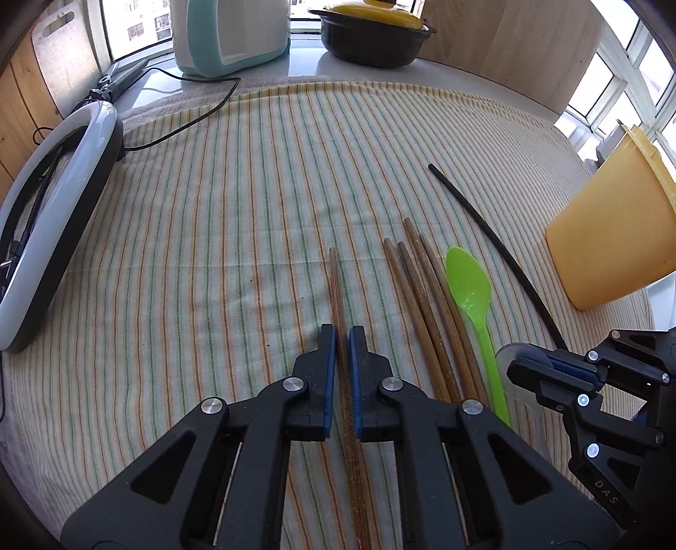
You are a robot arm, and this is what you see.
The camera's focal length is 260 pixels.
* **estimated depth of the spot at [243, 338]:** 12 centimeters
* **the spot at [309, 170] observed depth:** 17 centimeters
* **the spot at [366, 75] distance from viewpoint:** 27 centimeters
